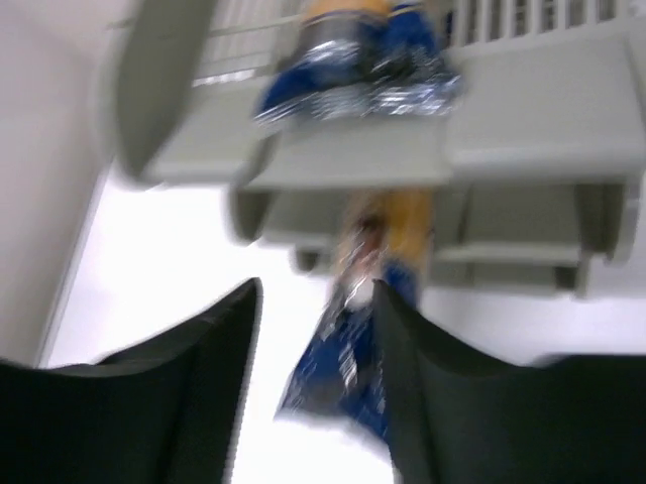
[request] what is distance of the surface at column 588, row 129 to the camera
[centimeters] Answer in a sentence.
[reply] Relative to the camera, the surface at column 588, row 129 sits at a depth of 12.7 centimeters.
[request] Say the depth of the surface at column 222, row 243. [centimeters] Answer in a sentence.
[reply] The surface at column 222, row 243 sits 46.1 centimeters from the camera.
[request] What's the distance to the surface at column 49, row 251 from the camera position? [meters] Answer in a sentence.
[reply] The surface at column 49, row 251 appears at a camera distance of 0.578 meters.
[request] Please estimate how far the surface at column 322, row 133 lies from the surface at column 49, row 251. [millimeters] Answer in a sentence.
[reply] The straight-line distance between the surface at column 322, row 133 and the surface at column 49, row 251 is 579 millimeters.
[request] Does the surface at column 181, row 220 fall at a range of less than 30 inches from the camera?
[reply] Yes.
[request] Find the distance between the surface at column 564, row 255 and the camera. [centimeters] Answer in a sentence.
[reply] Looking through the camera, the surface at column 564, row 255 is about 21.1 centimeters away.
